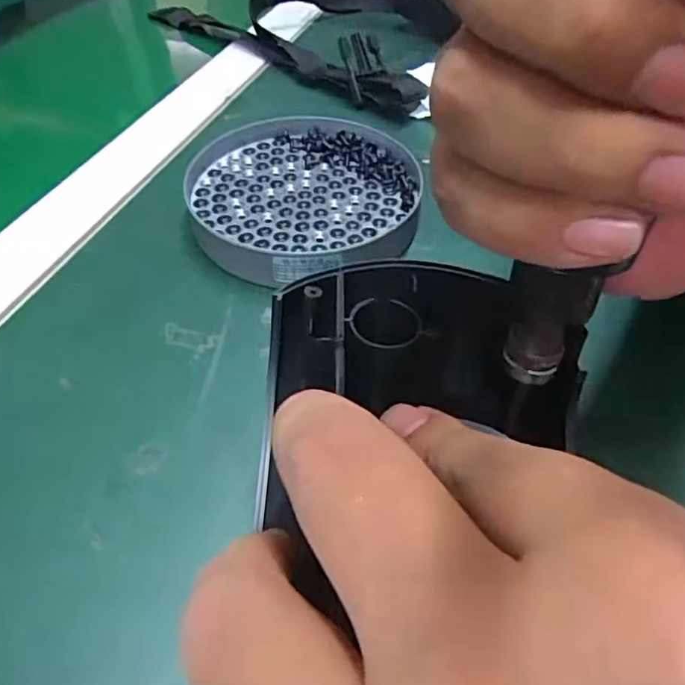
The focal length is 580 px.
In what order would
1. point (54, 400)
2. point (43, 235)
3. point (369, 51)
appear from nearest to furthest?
point (54, 400), point (43, 235), point (369, 51)

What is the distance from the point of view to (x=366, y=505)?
8.4cm

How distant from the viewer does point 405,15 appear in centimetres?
44.1

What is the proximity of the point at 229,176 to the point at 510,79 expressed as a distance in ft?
0.724

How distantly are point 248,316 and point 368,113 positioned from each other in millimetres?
181

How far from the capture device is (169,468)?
203 mm

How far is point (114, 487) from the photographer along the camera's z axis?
7.79 inches

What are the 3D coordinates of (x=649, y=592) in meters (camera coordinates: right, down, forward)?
(0.033, 0.027, 0.064)

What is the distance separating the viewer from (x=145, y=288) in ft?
0.849

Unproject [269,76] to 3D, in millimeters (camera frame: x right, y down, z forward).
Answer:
(-51, -183, 393)

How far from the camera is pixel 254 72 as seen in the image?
40.2cm

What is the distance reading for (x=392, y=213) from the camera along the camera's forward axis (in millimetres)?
278

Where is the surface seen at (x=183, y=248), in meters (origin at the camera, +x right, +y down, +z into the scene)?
(-0.075, -0.045, 0.274)

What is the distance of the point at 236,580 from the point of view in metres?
0.089

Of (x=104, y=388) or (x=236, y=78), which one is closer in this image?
(x=104, y=388)

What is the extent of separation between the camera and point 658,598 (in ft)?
0.208

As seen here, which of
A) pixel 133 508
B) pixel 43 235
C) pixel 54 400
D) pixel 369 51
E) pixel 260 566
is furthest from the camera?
pixel 369 51

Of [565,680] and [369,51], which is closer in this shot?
[565,680]

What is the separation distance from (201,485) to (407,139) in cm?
24.3

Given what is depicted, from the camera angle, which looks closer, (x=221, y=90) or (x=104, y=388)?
(x=104, y=388)

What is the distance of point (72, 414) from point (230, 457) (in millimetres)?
63

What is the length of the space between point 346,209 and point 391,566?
225mm

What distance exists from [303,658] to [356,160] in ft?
0.866
